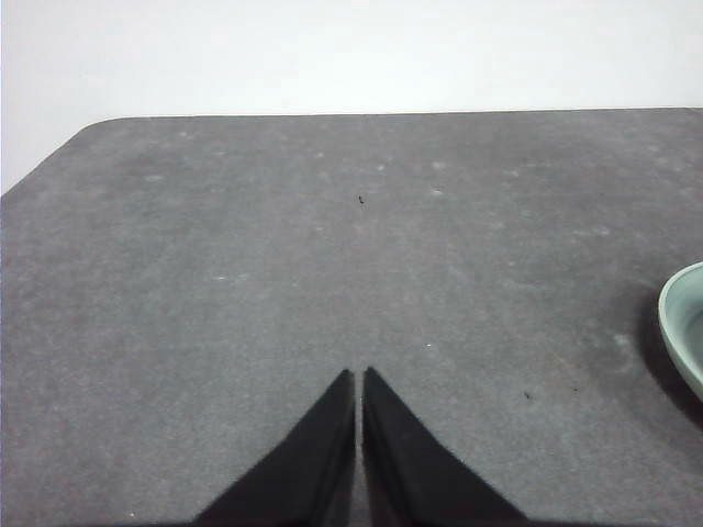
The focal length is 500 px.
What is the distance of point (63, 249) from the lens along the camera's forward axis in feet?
1.292

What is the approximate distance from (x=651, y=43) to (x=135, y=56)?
2.249 feet

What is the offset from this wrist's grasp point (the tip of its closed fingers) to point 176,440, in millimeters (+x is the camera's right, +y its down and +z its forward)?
(-91, 57, 123)

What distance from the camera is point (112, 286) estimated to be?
35.4cm

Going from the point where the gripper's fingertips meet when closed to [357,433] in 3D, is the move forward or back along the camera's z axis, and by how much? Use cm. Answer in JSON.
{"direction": "forward", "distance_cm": 12.2}

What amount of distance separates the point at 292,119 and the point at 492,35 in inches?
11.27

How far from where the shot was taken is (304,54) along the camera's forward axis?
2.136 feet

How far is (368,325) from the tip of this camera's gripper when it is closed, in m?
0.197

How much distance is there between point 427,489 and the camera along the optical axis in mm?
73

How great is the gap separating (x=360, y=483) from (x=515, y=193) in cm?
34.8

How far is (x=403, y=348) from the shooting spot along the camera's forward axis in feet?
0.993

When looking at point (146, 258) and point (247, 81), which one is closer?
point (146, 258)

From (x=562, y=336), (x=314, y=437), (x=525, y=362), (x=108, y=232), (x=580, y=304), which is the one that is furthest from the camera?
(x=108, y=232)

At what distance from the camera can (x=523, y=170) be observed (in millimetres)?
540

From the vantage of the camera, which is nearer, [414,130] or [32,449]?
[32,449]

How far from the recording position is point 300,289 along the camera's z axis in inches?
13.90

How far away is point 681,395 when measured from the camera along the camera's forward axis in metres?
0.273

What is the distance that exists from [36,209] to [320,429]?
1.522ft

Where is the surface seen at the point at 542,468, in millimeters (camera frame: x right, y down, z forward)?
(86, 96, 236)

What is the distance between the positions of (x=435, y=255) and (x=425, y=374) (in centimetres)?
13.2

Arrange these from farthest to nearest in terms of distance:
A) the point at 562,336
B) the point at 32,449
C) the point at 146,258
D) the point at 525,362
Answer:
1. the point at 146,258
2. the point at 562,336
3. the point at 525,362
4. the point at 32,449

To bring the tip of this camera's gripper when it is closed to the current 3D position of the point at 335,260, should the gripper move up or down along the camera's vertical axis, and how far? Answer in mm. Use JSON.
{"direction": "up", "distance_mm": 32}

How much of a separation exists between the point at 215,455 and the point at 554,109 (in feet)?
2.216

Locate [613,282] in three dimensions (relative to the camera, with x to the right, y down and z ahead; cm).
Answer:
(18.4, 1.3, 36.4)

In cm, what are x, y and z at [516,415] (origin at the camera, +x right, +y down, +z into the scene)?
(8.2, 7.9, 26.1)

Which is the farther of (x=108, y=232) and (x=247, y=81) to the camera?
(x=247, y=81)

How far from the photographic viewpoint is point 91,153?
57.1 centimetres
